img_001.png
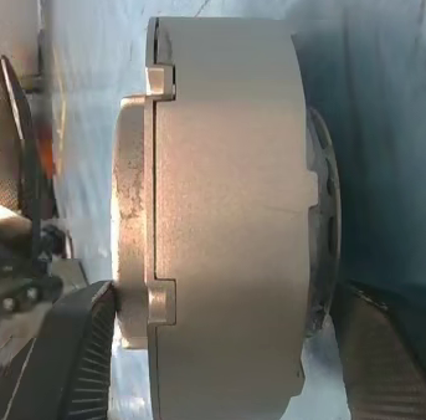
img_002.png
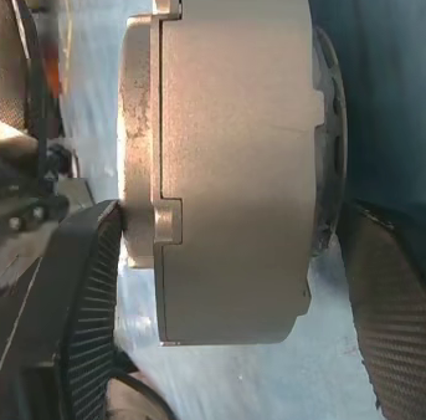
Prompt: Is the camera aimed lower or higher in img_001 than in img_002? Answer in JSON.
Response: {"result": "higher"}

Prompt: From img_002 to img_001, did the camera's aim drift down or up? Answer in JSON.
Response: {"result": "up"}

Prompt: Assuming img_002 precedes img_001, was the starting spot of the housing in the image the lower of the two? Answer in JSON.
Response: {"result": "no"}

